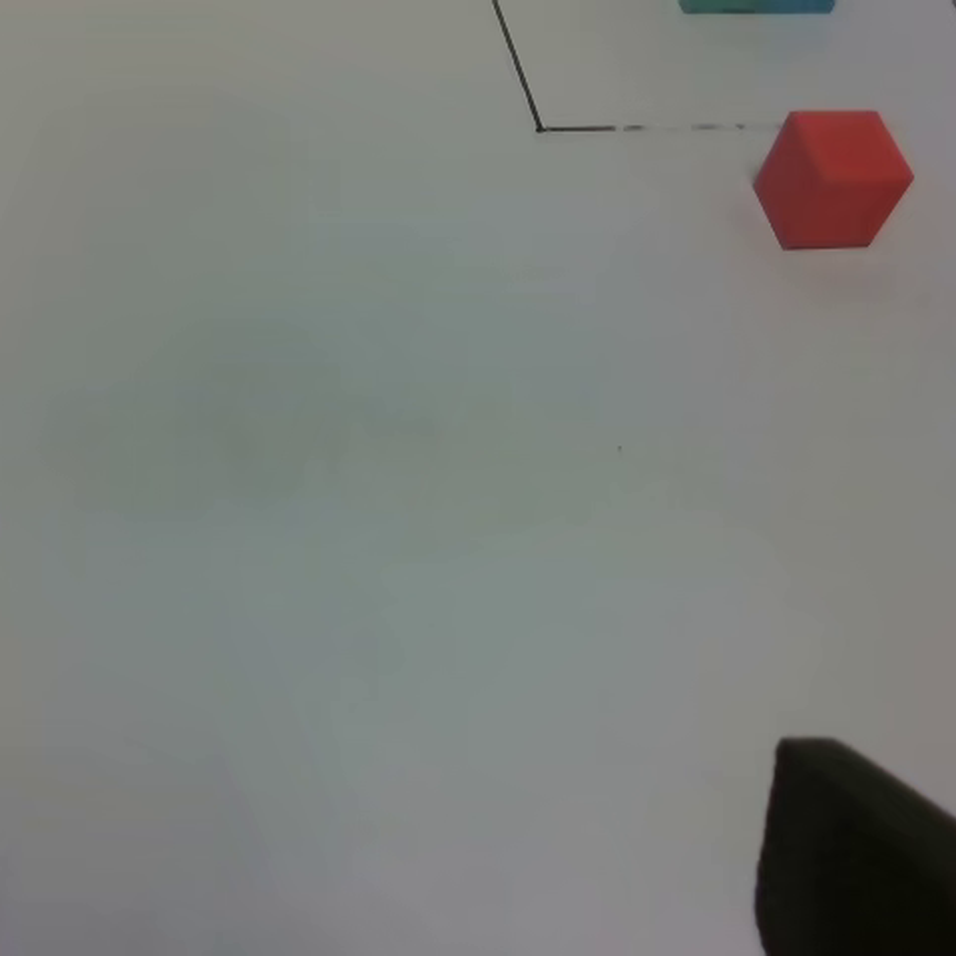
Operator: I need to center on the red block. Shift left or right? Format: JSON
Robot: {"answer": "right"}
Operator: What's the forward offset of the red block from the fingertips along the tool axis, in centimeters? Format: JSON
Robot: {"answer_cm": 38.2}
